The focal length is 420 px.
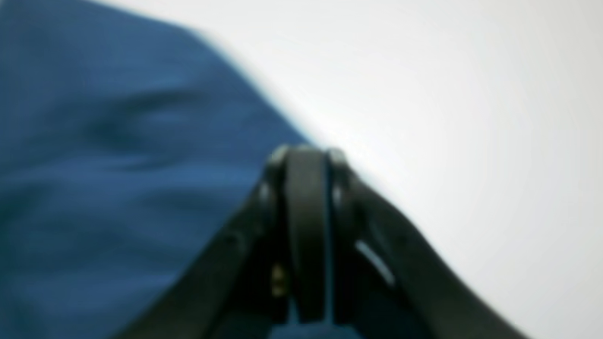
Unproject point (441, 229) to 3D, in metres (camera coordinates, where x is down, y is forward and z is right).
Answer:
(0.024, 0.160, 0.055)

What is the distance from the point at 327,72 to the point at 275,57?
0.032 metres

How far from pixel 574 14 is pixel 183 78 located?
7.46 inches

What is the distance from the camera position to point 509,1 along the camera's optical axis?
0.189m

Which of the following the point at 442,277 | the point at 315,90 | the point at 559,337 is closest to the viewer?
the point at 442,277

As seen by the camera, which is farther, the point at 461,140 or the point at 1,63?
the point at 1,63

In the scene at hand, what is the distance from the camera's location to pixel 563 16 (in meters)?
0.178

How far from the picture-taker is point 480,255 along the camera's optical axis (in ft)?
0.496

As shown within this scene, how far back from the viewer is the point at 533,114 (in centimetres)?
16.5

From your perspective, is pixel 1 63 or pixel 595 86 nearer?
pixel 595 86

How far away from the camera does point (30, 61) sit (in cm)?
29.0

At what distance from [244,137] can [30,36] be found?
19.6cm

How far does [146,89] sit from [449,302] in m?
0.216

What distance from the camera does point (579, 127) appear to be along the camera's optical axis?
15.7 cm

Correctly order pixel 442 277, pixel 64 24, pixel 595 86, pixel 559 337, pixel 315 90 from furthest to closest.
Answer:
pixel 64 24 > pixel 315 90 > pixel 595 86 > pixel 559 337 > pixel 442 277

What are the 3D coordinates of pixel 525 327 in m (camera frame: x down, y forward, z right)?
(0.055, 0.137, 0.078)

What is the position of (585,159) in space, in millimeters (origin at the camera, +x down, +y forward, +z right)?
(-4, 152, 107)

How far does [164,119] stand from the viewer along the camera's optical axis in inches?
9.18

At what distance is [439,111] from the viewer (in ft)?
0.590

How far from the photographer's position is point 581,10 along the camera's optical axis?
0.577 ft

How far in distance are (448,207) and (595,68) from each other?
0.081 m

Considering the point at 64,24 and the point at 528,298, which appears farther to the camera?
the point at 64,24
